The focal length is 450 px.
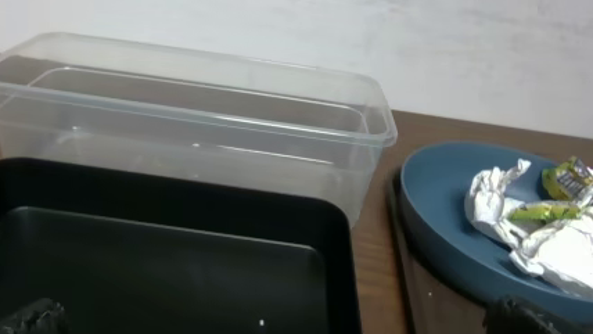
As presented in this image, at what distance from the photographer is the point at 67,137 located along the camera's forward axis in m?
0.329

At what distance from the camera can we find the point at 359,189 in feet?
1.161

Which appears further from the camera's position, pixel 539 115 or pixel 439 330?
pixel 539 115

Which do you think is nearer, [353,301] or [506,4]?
[353,301]

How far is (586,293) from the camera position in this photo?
335mm

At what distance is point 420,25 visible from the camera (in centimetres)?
56.5

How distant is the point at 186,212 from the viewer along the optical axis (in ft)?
1.143

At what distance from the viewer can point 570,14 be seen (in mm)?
555

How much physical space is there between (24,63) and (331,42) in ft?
1.159

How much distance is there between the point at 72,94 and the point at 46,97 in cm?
1.9

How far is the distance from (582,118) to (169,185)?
56.9 cm

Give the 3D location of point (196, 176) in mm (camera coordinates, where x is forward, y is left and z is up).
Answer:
(347, 79, -7)

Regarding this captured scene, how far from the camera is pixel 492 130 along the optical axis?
614 mm

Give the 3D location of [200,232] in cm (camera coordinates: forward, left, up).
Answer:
(35.2, 7.6, -5.1)

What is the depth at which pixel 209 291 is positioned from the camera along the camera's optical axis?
0.995 feet

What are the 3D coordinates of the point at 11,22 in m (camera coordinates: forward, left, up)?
(0.576, 0.380, 0.192)

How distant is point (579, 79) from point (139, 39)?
579mm

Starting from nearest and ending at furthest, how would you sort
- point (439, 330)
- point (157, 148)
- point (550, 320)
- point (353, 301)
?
1. point (550, 320)
2. point (353, 301)
3. point (439, 330)
4. point (157, 148)

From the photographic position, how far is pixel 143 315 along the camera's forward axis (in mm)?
279

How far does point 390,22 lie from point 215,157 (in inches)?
13.24

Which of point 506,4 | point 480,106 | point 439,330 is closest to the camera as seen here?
point 439,330

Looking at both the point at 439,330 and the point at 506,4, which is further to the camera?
the point at 506,4

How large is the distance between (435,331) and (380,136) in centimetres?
13.8
